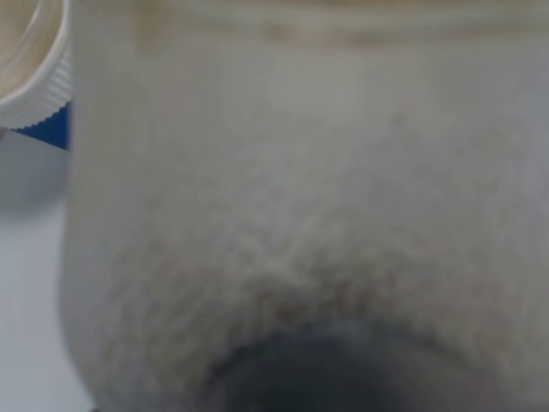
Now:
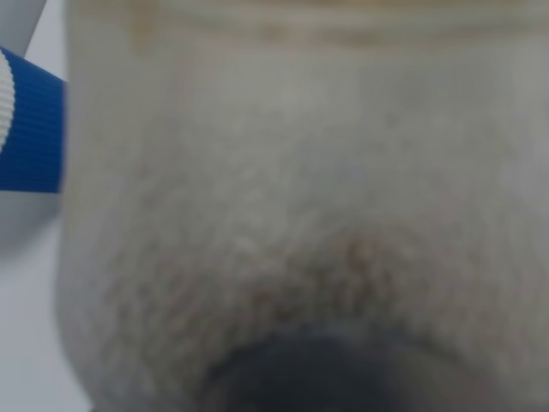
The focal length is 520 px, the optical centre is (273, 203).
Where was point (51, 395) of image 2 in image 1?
[60, 359]
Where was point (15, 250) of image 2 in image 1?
[48, 211]
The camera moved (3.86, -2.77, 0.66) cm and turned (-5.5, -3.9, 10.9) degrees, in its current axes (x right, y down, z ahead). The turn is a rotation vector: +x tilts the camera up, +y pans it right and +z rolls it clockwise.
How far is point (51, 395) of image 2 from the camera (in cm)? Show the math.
Same point in image 1: (60, 359)
Lens distortion: small
Without the rotation = (60, 359) rotated by (5.5, 3.9, -10.9) degrees = (132, 335)
Parallax in x = 132 − 51 = 81 px
Pixels from centre = 132 − 273 = -141 px
Depth = (focal length × move right − pixels from centre × move ahead) ÷ parallax = (520 × 3.86 − (-141) × 0.66) ÷ 81 = (2007.2 − (-93.06)) ÷ 81 = 2100.26 ÷ 81 = 25.9 cm
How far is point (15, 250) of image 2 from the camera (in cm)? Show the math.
Same point in image 1: (48, 211)
Lens distortion: small
Without the rotation = (48, 211) rotated by (5.5, 3.9, -10.9) degrees = (90, 200)
Parallax in x = 90 − 15 = 75 px
Pixels from centre = 90 − 273 = -183 px
Depth = (focal length × move right − pixels from centre × move ahead) ÷ parallax = (520 × 3.86 − (-183) × 0.66) ÷ 75 = (2007.2 − (-120.78)) ÷ 75 = 2127.98 ÷ 75 = 28.4 cm
